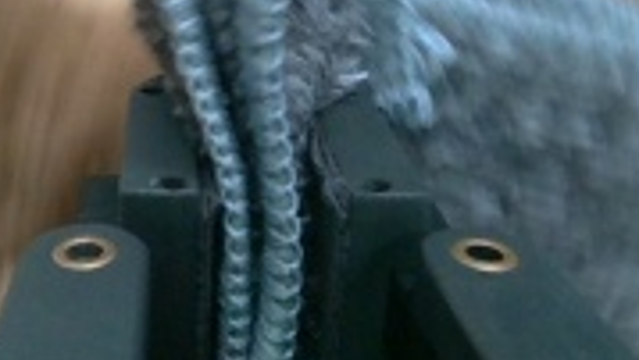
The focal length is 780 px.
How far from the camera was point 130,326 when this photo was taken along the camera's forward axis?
6.3 cm

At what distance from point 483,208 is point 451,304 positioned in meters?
0.054

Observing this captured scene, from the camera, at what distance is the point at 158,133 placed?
3.61 inches

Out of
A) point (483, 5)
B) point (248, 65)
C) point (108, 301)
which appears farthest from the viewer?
point (483, 5)

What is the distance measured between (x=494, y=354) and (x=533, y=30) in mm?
62

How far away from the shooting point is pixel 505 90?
0.114 meters

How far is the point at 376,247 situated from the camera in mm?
84

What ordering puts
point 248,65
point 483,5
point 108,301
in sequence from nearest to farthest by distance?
point 108,301, point 248,65, point 483,5

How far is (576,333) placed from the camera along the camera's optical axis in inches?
2.69

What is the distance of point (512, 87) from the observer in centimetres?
11.4

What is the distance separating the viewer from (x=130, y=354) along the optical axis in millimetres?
60

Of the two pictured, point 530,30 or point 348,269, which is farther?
point 530,30

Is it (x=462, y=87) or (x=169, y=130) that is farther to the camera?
(x=462, y=87)

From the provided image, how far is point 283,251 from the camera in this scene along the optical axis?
0.087 metres

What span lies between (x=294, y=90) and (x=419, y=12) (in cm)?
2.6

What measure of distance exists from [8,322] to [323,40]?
53 millimetres

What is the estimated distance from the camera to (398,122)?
109 mm

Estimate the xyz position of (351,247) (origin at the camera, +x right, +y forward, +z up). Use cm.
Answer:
(0.3, 8.3, -0.7)

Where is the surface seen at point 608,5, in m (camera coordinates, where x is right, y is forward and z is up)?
(0.041, 0.119, 0.025)

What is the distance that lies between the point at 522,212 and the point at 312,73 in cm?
4.5

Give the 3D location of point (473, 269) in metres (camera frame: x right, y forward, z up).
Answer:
(0.014, 0.075, -0.008)

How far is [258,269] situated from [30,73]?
48 millimetres

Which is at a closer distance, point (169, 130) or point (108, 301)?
point (108, 301)
